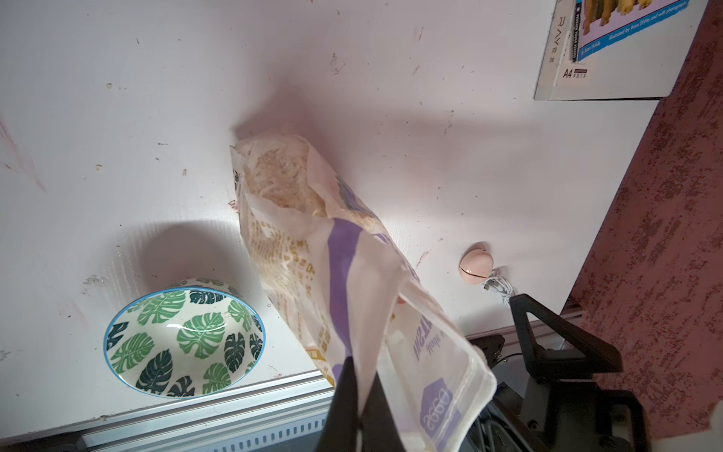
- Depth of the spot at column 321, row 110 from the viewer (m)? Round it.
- The camera is 0.23 m from the spot at column 321, row 110.
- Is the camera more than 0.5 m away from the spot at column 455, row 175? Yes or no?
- no
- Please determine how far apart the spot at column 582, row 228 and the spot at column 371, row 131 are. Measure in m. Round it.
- Around 0.41 m.
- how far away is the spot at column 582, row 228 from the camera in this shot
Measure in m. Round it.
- Maybe 0.42 m.
